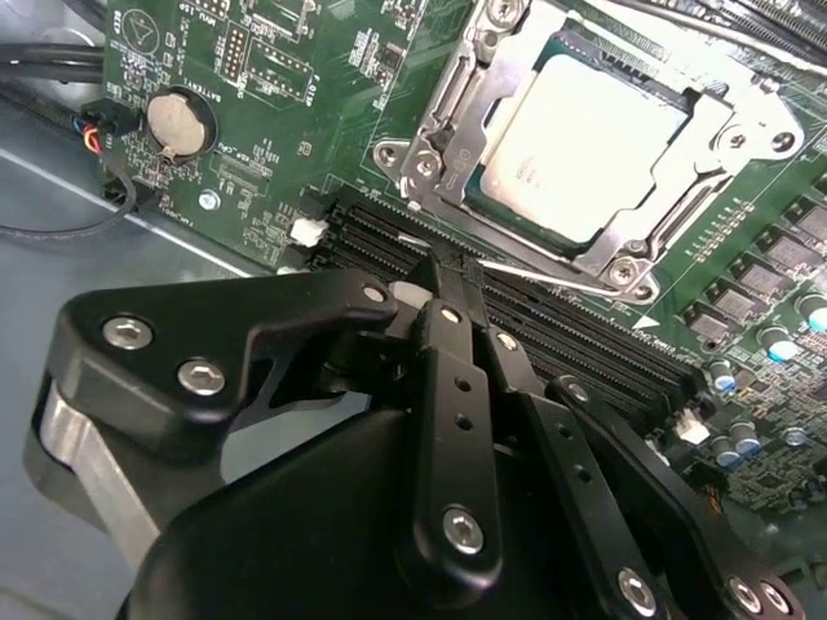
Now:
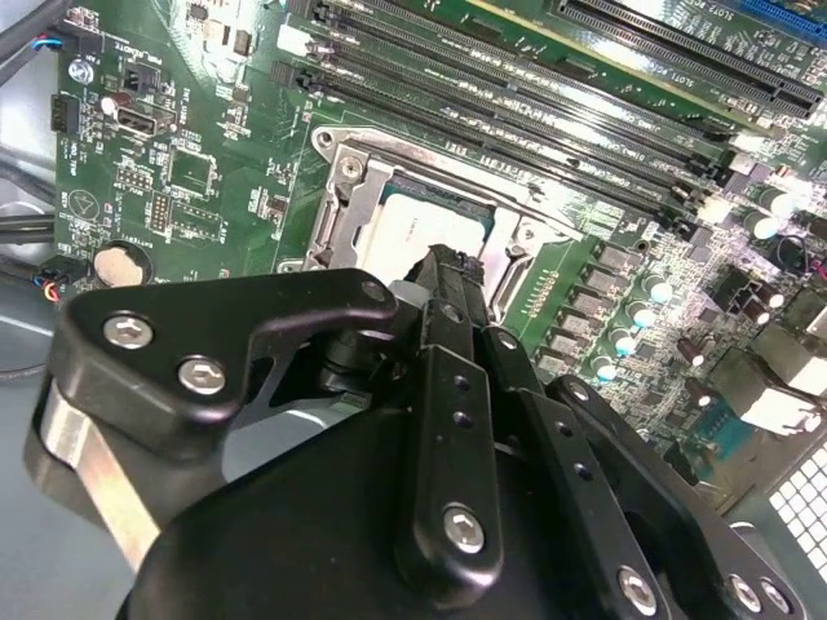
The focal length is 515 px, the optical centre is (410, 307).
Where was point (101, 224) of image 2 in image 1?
[160, 61]
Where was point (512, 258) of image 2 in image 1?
[699, 176]
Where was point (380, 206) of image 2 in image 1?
[534, 72]
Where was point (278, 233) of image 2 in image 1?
[383, 99]
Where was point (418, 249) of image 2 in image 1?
[572, 143]
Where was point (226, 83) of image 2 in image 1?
out of view
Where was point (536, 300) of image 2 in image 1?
[711, 239]
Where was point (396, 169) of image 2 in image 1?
[568, 18]
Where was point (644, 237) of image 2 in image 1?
out of view
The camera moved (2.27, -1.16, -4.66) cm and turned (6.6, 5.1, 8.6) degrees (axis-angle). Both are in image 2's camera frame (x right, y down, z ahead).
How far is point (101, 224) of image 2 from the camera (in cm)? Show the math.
Same point in image 1: (160, 61)
Lens distortion: small
Corrected for the turn = (160, 61) rotated by (-6.6, -5.1, -8.6) degrees = (83, 163)
Parallax in y = 163 - 224 = -61 px
Pixels from centre = 163 - 307 = -144 px
Depth = (focal length * move down - pixels from centre * move ahead) / parallax = (515 * (-1.16) - (-144) * (-4.66)) / (-61) = (-597.4 - 671.04) / (-61) = -1268.44 / (-61) = 20.8 cm
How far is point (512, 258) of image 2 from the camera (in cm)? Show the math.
Same point in image 1: (699, 176)
Lens distortion: small
Corrected for the turn = (699, 176) rotated by (-6.6, -5.1, -8.6) degrees = (618, 206)
Parallax in x = 618 - 512 = 106 px
Pixels from centre = 618 - 410 = 208 px
Depth = (focal length * move right - pixels from centre * move ahead) / parallax = (515 * 2.27 - 208 * (-4.66)) / 106 = (1169.05 - (-969.28)) / 106 = 2138.33 / 106 = 20.2 cm
